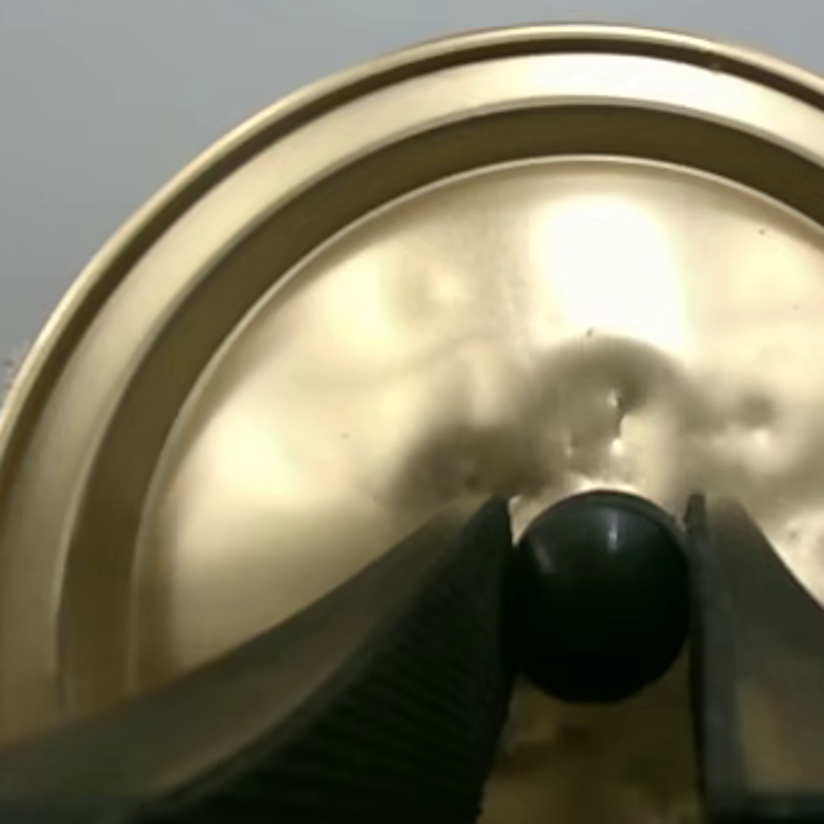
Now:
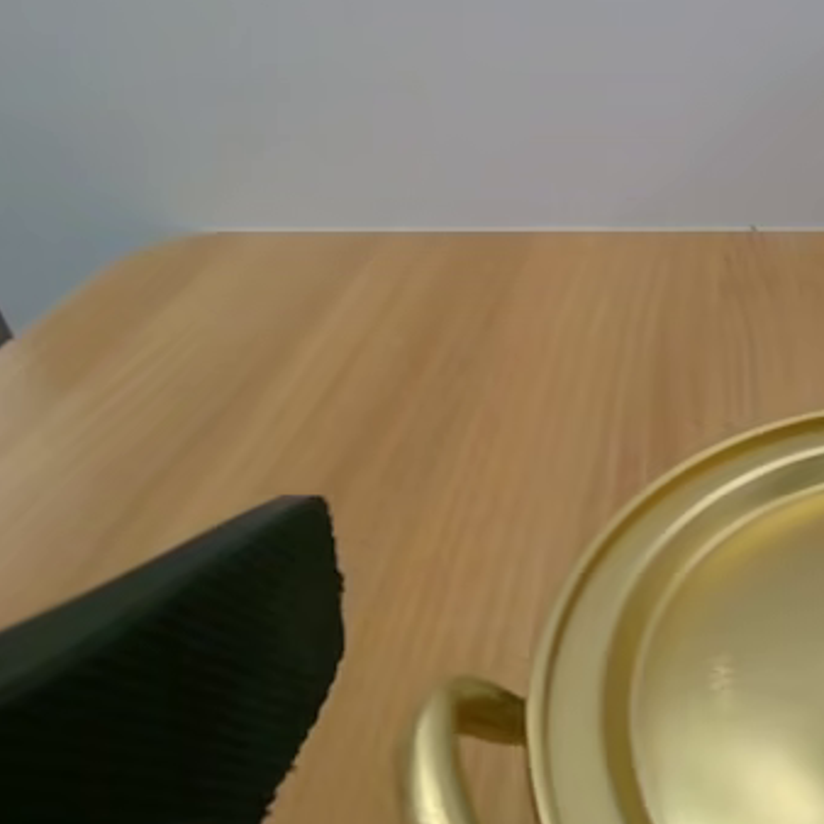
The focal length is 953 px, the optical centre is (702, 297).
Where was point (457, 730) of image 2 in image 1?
out of view
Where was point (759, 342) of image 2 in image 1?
out of view
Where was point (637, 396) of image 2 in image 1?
out of view
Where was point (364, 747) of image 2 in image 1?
out of view
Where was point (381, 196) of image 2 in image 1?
out of view
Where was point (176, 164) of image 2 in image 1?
out of view
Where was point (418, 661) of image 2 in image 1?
out of view
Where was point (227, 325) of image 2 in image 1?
out of view
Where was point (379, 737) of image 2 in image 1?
out of view
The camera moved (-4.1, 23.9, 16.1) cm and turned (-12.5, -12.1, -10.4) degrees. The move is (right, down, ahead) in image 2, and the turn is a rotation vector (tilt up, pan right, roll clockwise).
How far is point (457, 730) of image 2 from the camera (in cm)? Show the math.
Match in image 1: out of view, so can't triangulate
Depth by eye ≈ 16.1 cm
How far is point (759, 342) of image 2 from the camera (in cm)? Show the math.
Match in image 1: out of view, so can't triangulate
Depth by eye ≈ 40.8 cm
